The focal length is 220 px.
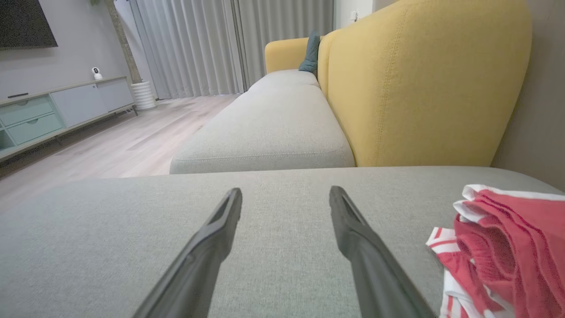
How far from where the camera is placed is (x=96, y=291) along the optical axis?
0.23m

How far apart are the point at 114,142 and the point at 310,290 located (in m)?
2.37

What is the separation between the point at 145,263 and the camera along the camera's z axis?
0.830 ft

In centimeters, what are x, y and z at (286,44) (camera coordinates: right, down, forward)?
(4.7, -153.5, 250.0)

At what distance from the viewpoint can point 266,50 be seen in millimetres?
2613

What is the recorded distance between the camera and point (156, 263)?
0.25 meters

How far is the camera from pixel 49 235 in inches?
12.55

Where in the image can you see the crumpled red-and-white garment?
[507,247]

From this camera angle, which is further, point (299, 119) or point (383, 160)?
point (299, 119)

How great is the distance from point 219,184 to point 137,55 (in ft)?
13.23

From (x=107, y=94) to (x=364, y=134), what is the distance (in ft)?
9.70

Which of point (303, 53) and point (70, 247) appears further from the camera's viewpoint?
point (303, 53)

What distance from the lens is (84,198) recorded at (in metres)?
0.42

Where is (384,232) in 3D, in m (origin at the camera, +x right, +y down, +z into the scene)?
(0.123, 0.068, 0.261)

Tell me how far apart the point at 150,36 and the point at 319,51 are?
3033 mm

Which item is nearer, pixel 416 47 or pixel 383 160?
pixel 416 47

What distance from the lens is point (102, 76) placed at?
2697 millimetres

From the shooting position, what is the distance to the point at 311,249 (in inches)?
9.75
